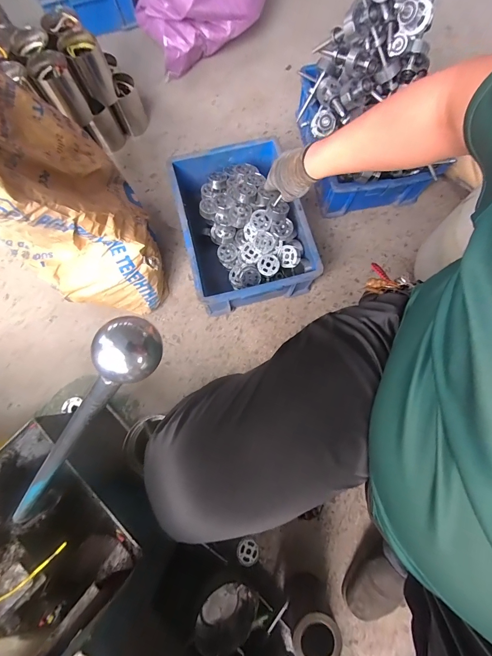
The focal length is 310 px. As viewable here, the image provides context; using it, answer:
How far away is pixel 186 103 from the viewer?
38.66 inches

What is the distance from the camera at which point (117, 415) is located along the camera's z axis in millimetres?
770

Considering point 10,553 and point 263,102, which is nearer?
point 10,553

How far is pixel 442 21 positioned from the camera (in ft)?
3.343

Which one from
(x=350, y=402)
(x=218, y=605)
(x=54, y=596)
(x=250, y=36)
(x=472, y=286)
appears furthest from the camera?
(x=250, y=36)

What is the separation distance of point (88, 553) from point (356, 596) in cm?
54.2

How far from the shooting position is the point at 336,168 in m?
0.486

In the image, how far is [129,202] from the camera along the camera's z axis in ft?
2.440

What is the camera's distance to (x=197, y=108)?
0.975m

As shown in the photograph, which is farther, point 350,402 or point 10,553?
point 10,553

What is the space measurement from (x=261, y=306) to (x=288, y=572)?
0.611m

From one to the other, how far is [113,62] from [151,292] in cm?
70.4

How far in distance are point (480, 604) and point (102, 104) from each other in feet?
3.838

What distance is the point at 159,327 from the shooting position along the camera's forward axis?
80.0 cm

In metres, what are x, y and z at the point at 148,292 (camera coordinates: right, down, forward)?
(-0.240, -0.091, 0.762)

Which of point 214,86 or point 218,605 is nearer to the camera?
point 218,605

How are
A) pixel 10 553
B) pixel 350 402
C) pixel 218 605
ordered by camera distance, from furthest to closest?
1. pixel 218 605
2. pixel 10 553
3. pixel 350 402

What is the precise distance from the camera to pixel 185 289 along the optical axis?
851 mm

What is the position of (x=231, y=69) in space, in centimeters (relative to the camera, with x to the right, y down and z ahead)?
(-4.8, -86.6, 98.7)

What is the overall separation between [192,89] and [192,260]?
693 mm

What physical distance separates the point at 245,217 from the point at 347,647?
968mm

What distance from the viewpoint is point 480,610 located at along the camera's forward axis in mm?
262

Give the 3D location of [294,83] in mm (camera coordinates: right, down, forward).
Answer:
(162, -818, 982)
